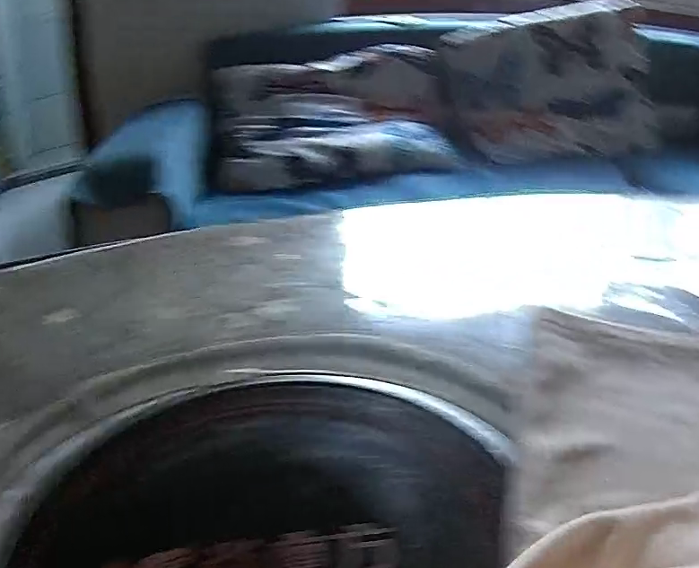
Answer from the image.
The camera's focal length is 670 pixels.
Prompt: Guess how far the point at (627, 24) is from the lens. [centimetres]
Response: Somewhere near 176.3 centimetres.

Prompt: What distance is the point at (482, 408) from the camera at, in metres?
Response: Its depth is about 0.296 metres.

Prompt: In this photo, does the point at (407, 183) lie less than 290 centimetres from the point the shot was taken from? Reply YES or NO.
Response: YES

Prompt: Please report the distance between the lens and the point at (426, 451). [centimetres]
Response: It's about 27.5 centimetres away.

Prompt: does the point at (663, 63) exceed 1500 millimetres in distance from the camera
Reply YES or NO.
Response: YES

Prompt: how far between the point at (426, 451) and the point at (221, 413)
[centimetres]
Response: Approximately 10.4 centimetres.

